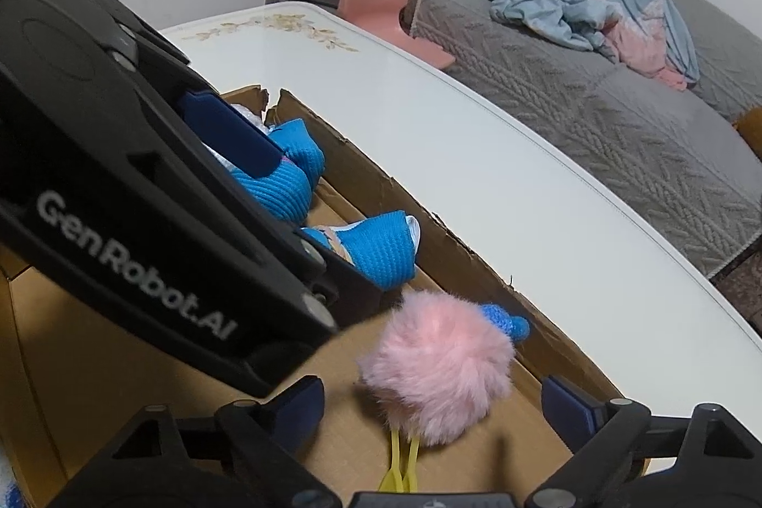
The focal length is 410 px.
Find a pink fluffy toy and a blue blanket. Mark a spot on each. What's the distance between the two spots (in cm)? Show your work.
Pink fluffy toy: pixel (436, 369), depth ≈ 15.5 cm
Blue blanket: pixel (598, 0), depth ≈ 88.9 cm
Difference in the image plane ≈ 98.9 cm
Depth difference = 88.9 - 15.5 = 73.4 cm
Total distance = √(difference in the image plane² + depth difference²) = √(98.9² + 73.4²) = 123.2 cm
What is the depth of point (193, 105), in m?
0.127
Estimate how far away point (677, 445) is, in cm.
8.3
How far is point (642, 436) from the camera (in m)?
0.082
